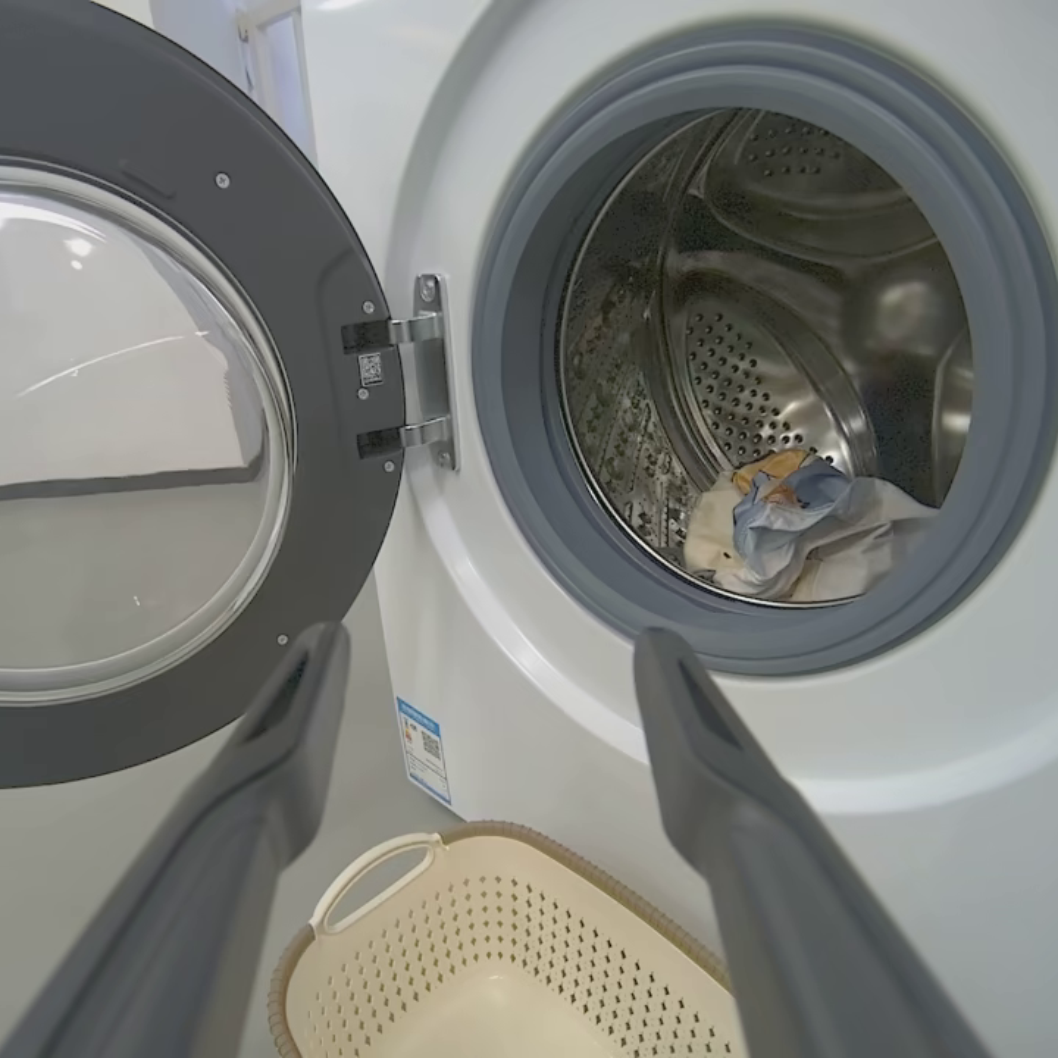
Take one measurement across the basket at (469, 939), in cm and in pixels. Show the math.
Physical span ~ 25.1 cm
Endpoints: (296, 939), (694, 939)
Span in the image = 694 - 296 = 398 px
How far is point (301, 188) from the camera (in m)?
0.41
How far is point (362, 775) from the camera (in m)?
0.78
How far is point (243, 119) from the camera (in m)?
0.38
